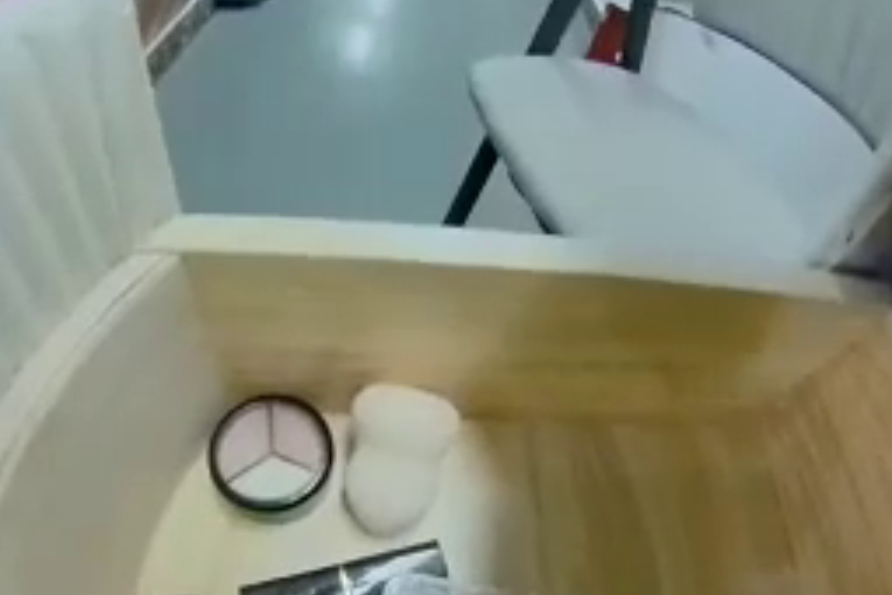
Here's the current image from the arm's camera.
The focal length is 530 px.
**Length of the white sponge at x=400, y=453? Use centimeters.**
I make the white sponge at x=400, y=453 about 5.7 cm.

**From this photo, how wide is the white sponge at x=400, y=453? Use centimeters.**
3.5 cm

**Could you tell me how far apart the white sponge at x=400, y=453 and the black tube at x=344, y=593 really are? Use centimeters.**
approx 5.5 cm

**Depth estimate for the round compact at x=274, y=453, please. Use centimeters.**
Approximately 20.6 cm.

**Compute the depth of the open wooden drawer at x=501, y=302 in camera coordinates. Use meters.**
Close to 0.168 m.

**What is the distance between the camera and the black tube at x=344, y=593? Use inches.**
That's 7.2 in.

